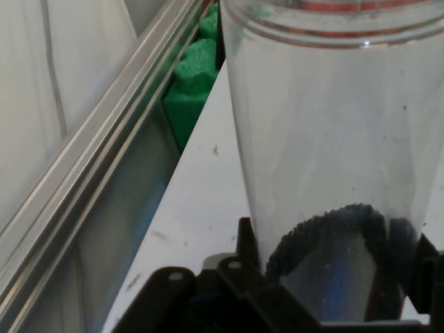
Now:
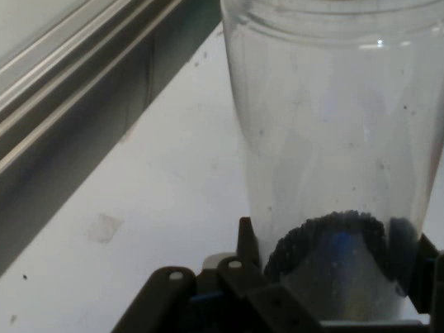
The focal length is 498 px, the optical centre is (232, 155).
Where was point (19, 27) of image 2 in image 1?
out of view
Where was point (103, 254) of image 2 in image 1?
out of view
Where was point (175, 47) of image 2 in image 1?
[102, 222]
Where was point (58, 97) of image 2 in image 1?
out of view
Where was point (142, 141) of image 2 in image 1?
out of view
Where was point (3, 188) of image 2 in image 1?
out of view
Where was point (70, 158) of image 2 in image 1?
out of view
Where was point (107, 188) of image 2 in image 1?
out of view
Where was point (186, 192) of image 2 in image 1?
out of view
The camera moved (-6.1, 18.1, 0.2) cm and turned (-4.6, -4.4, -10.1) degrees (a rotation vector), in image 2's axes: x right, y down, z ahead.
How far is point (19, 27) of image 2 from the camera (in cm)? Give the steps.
Match in image 1: out of view, so can't triangulate
Estimated depth ≈ 51.6 cm
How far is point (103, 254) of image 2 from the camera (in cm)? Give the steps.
Match in image 1: out of view, so can't triangulate
Estimated depth ≈ 29.4 cm
